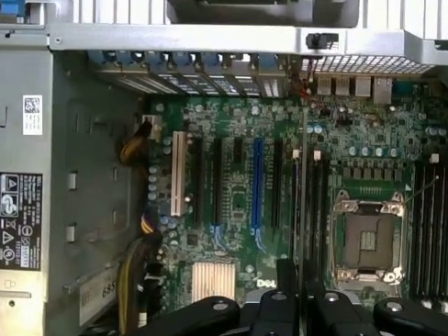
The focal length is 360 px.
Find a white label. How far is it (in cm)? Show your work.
Pixel: (32, 102)
Edge pixels: (32, 95), (32, 134)
Size in pixels = 134 − 95 = 39 px
Real size ≈ 2.5 cm
Depth = focal length × real size ÷ size in pixels = 360 × 2.5 ÷ 39 = 23.1 cm
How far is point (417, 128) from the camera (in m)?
0.366
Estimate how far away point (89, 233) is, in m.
0.284
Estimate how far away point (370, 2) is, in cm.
38.8
